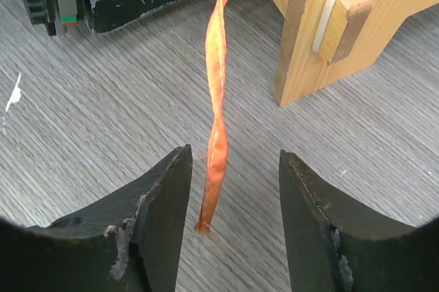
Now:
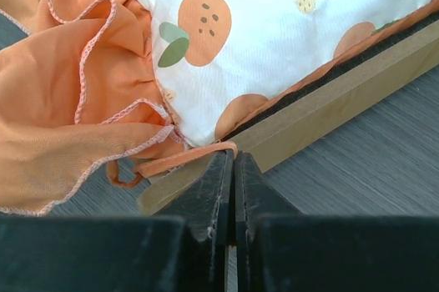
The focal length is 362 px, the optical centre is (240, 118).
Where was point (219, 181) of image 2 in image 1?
on the gripper
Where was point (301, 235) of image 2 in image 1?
on the gripper
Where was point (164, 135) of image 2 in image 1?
out of view
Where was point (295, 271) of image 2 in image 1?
on the gripper
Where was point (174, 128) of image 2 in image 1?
out of view
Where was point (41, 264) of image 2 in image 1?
on the gripper
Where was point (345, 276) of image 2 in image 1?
on the gripper
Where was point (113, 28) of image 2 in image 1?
out of view
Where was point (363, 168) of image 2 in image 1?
out of view
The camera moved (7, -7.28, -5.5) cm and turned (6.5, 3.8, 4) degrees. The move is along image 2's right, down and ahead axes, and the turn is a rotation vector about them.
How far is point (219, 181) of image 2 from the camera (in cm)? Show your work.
Match in image 1: it moves with the camera, so can't triangulate
Estimated depth ≈ 10.5 cm
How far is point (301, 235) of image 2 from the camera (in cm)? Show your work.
Match in image 1: it moves with the camera, so can't triangulate
Estimated depth ≈ 3.4 cm
